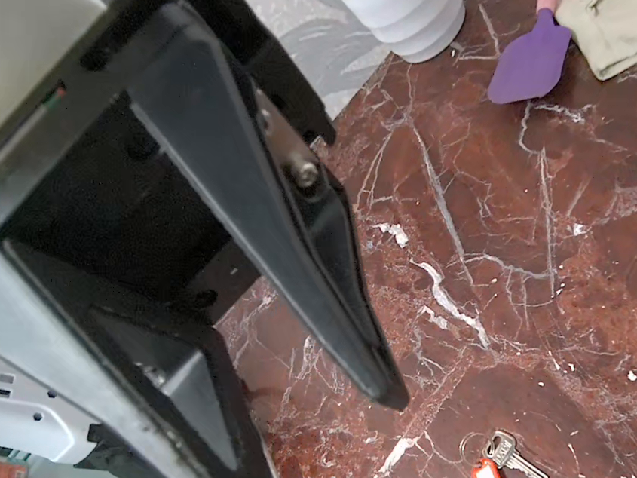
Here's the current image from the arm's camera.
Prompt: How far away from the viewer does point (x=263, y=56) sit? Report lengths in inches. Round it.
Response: around 6 in

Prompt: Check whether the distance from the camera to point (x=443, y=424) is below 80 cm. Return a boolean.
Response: true

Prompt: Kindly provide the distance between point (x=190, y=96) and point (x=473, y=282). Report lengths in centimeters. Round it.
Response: around 36 cm

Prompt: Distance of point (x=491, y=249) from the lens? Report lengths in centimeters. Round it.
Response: around 44 cm

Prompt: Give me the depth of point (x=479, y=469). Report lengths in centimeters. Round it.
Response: around 35 cm

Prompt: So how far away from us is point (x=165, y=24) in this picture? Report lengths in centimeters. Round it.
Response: around 12 cm

